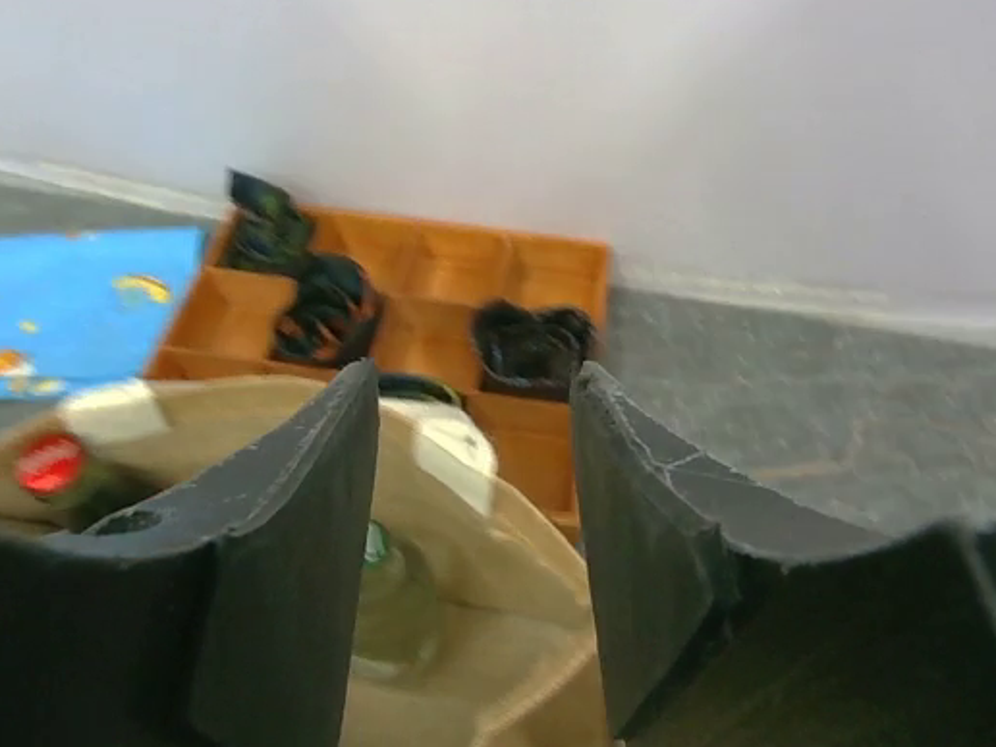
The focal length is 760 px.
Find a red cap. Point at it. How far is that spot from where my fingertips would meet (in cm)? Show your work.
Where the fingertips would meet: at (473, 383), depth ≈ 14.9 cm
Red cap: at (51, 464), depth ≈ 31.4 cm
Forward = object depth - fingertip depth = 31.4 - 14.9 = 16.5 cm
Right of the fingertips ≈ -18.0 cm
Down from the fingertips ≈ 5.3 cm
Distance = √(forward² + right² + down²) = √(16.5² + (-18.0)² + 5.3²) = 25.0 cm
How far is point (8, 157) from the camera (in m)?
0.791
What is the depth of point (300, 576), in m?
0.076
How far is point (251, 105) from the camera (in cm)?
65.0
